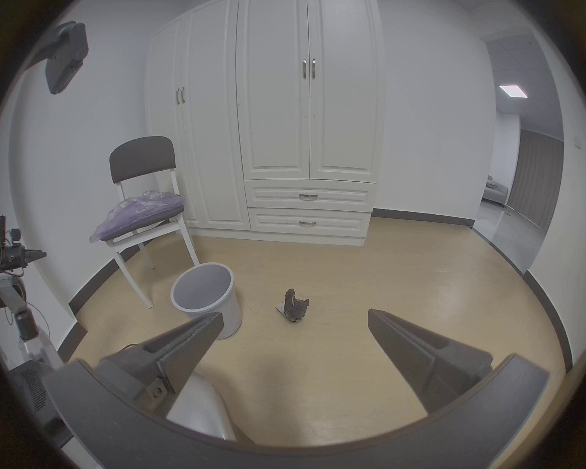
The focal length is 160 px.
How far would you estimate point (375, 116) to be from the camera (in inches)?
25.34

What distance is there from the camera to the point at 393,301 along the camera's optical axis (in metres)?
0.659

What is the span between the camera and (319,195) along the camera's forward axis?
2.981 ft

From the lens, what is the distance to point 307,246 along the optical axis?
3.543 ft

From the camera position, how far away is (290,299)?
1.742ft

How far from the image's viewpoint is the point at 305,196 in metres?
0.924

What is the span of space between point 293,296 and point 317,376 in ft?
0.971

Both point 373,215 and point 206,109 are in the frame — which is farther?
point 373,215

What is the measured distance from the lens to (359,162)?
2.567ft

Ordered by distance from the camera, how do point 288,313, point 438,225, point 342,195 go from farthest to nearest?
point 438,225, point 342,195, point 288,313

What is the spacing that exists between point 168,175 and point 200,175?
0.317m

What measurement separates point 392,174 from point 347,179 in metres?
0.768

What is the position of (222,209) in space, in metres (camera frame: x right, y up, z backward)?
(-0.499, 0.183, -1.051)

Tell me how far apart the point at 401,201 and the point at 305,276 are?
1253mm

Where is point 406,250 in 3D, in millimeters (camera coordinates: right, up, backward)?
(826, -111, -1008)

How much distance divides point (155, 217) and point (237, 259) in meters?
0.560

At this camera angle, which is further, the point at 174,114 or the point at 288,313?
the point at 174,114

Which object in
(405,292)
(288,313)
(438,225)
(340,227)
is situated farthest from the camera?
(438,225)

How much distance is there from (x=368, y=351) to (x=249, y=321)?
491 mm

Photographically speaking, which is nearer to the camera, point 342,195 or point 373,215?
point 342,195

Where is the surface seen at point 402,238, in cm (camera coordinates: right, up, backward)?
(89.0, -3.1, -113.7)

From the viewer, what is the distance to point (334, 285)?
777 millimetres

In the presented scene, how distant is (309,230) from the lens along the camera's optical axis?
1047 mm
